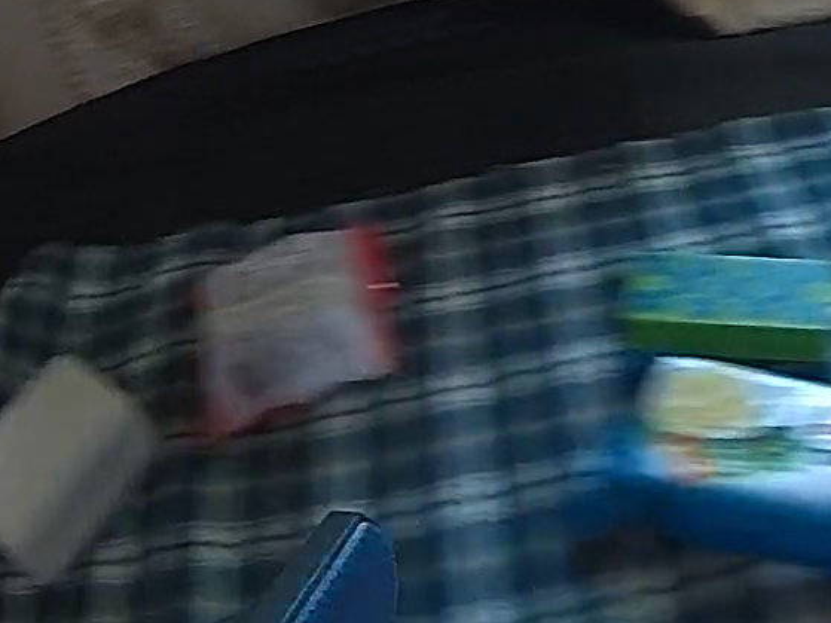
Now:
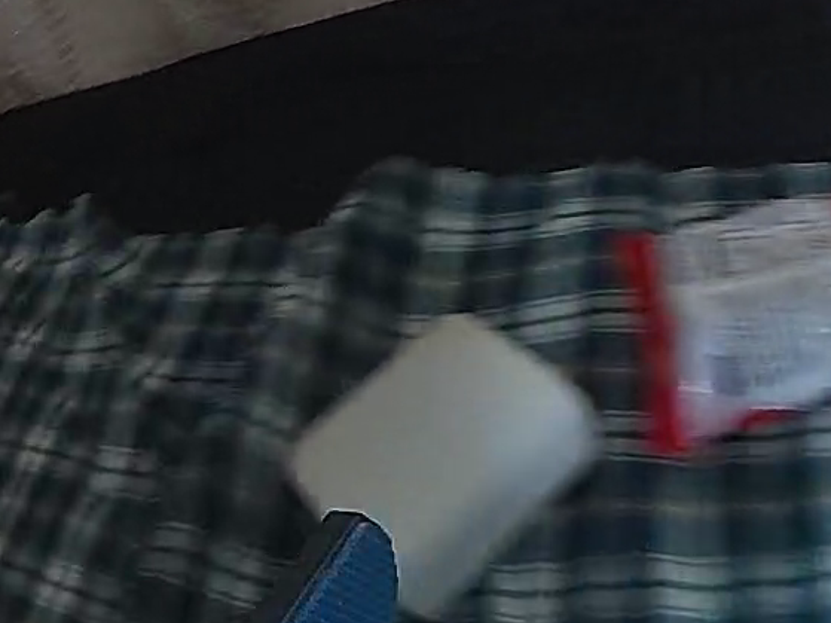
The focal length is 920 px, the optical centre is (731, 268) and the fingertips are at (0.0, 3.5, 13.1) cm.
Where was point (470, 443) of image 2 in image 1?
[68, 454]
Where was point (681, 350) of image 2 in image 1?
[212, 365]
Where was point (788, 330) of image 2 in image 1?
[286, 339]
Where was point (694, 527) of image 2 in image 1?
[229, 499]
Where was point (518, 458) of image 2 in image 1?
[102, 461]
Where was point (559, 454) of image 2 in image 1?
[134, 455]
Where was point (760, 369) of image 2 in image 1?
[269, 373]
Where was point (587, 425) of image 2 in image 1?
[154, 431]
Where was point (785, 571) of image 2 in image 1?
[287, 527]
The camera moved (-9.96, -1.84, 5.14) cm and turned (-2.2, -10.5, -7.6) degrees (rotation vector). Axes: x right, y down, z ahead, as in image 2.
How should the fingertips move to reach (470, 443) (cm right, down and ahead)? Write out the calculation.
In image 1: (68, 454)
Lens distortion: too large to triangulate
Estimated depth ~ 19.1 cm
Right of the camera ~ -5.7 cm
Down from the camera ~ 3.8 cm
Offset = (right, down, depth) - fingertips = (-5.7, 3.8, 19.1) - (0.0, 3.5, 13.1) = (-5.7, 0.3, 6.0) cm
Is that point where the fingertips would close? no
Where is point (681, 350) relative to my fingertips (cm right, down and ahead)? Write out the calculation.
In image 1: (212, 365)
Lens distortion: too large to triangulate
Estimated depth ~ 21.6 cm
Right of the camera = (x - centre x) * depth / focal length = (681 - 731) * 21.6 / 920 = -1.2 cm
Down from the camera = (y - centre y) * depth / focal length = (350 - 268) * 21.6 / 920 = 1.9 cm
Offset = (right, down, depth) - fingertips = (-1.2, 1.9, 21.6) - (0.0, 3.5, 13.1) = (-1.2, -1.6, 8.5) cm
Is that point where the fingertips would close? no
